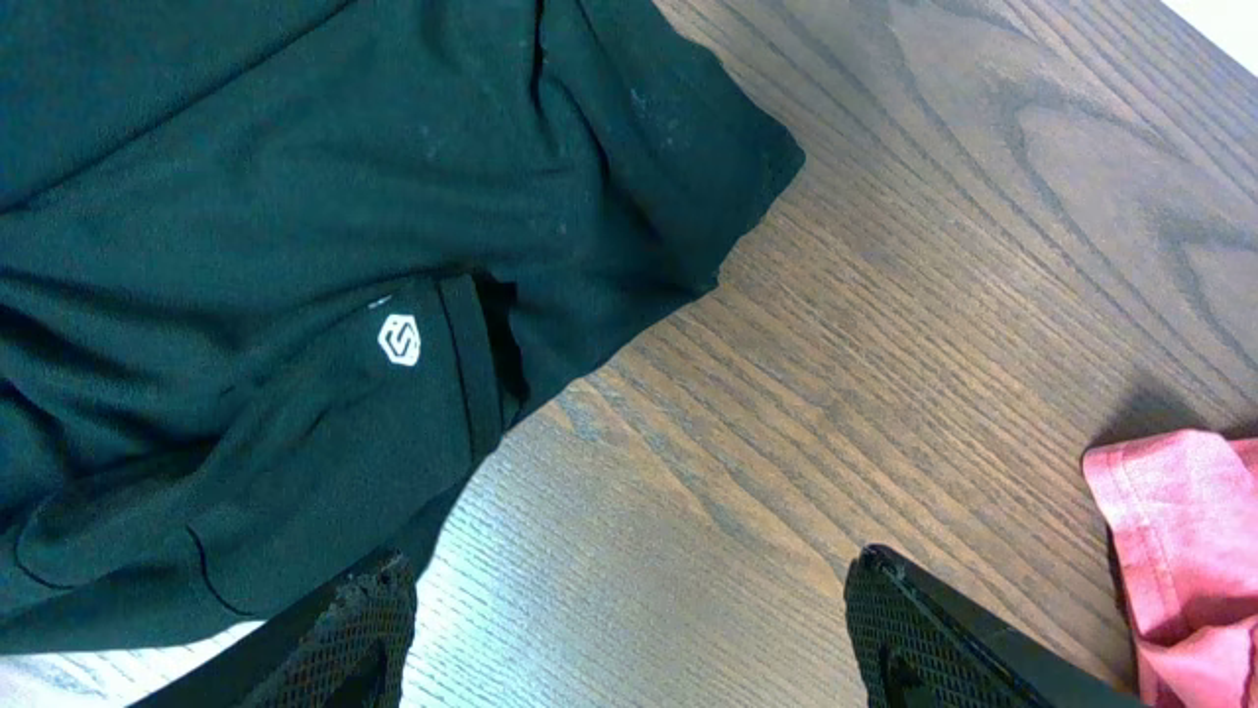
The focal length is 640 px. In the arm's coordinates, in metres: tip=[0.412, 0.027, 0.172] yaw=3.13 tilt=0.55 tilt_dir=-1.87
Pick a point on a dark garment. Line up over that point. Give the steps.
Dark garment: at (311, 170)
Where the gripper would land: (560, 462)
Gap right in the picture ~ -0.103 m
Gap up in the picture ~ 0.121 m
Picture right, in the arm's axes = (cos(yaw), sin(yaw)) = (cos(3.13), sin(3.13)) = (-1.000, 0.012)
Picture up, in the arm's axes = (-sin(yaw), cos(yaw)) = (-0.012, -1.000)
Move = gap right * picture right + gap up * picture up = -0.103 * (-1.000, 0.012) + 0.121 * (-0.012, -1.000) = (0.102, -0.122) m
New position = tip + move = (0.412, 0.027) + (0.102, -0.122) = (0.514, -0.095) m
Distance to move = sqrt(0.102**2 + (-0.122)**2) = 0.159 m
Already lined up (within 0.02 m)? 0.159 >= 0.02, so no
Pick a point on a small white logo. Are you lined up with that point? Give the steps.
Small white logo: at (400, 333)
Where the gripper would land: (560, 462)
Gap right in the picture ~ -0.061 m
Gap up in the picture ~ 0.051 m
Picture right, in the arm's axes = (cos(yaw), sin(yaw)) = (cos(3.13), sin(3.13)) = (-1.000, 0.012)
Picture up, in the arm's axes = (-sin(yaw), cos(yaw)) = (-0.012, -1.000)
Move = gap right * picture right + gap up * picture up = -0.061 * (-1.000, 0.012) + 0.051 * (-0.012, -1.000) = (0.060, -0.052) m
New position = tip + move = (0.412, 0.027) + (0.060, -0.052) = (0.472, -0.025) m
Distance to move = sqrt(0.060**2 + (-0.052)**2) = 0.079 m
Lined up (within 0.02 m)? 0.079 >= 0.02, so no
